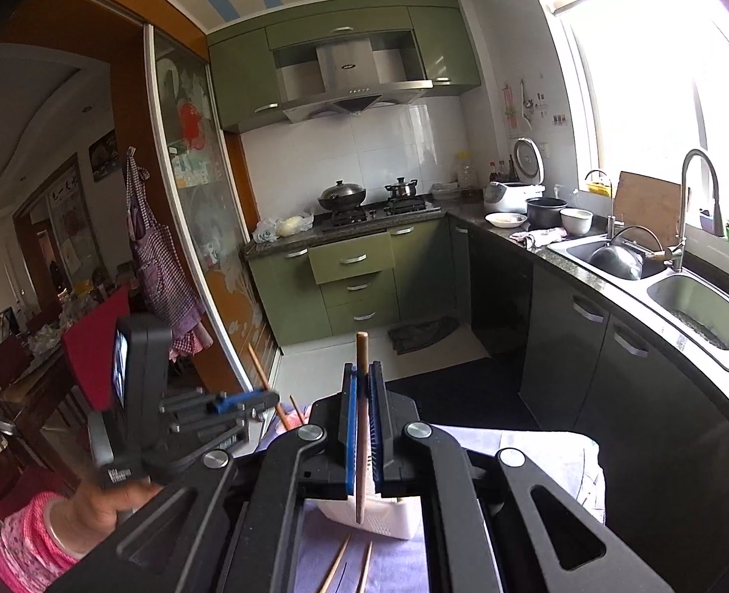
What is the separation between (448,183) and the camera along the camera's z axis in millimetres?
2126

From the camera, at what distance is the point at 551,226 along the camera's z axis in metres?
1.091

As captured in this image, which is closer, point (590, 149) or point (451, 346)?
point (590, 149)

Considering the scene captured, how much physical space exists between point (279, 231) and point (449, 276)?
1.162 metres

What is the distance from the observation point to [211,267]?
1.344 metres

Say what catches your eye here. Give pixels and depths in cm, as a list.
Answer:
- wok (343, 195): 181.3 cm
- white perforated holder (384, 524): 29.4 cm

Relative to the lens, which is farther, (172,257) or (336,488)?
(172,257)

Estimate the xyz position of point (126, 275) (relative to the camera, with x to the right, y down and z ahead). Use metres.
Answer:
(-2.110, -0.202, 2.044)

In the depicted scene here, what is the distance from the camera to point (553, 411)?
939 millimetres

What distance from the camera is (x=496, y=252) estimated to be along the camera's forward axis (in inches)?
48.71

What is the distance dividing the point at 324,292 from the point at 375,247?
44.7 centimetres

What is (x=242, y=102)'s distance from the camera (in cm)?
150.1

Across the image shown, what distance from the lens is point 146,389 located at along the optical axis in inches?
5.46

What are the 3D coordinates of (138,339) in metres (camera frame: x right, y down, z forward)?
(-0.130, 0.024, 0.136)

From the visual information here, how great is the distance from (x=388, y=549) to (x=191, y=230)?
4.546 ft

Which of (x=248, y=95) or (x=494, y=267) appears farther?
(x=248, y=95)

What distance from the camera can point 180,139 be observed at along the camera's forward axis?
1.123 metres

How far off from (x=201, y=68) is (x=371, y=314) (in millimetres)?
2053
